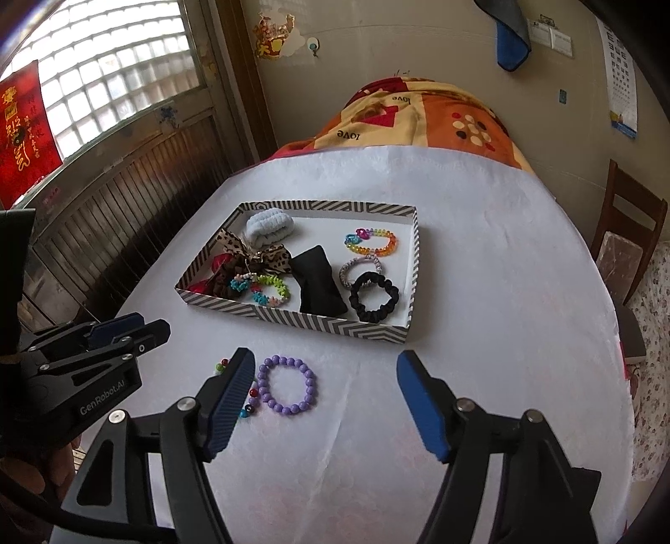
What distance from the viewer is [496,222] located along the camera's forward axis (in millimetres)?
377

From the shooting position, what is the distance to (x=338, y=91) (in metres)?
0.655

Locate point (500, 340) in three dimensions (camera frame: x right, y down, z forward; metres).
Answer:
(0.211, 0.066, 0.250)

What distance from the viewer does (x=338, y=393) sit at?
9.81 inches

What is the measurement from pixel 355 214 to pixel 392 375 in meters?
0.277

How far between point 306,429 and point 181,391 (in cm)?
16.7

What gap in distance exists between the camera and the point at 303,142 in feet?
1.878

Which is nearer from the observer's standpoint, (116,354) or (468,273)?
(116,354)

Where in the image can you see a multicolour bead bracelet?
(250, 400)

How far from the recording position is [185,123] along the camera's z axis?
1.716 feet

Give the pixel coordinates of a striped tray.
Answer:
(335, 325)

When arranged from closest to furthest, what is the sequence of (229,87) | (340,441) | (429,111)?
1. (340,441)
2. (429,111)
3. (229,87)

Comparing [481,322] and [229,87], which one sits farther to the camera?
[229,87]

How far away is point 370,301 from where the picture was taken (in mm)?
318

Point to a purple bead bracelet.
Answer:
(289, 385)

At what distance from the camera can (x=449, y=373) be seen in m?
0.241

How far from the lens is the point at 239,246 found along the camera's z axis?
388mm

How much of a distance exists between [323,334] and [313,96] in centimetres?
80.2

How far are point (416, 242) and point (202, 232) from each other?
0.419 m

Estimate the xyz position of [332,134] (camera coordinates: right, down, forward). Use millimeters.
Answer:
(19, -357, 533)
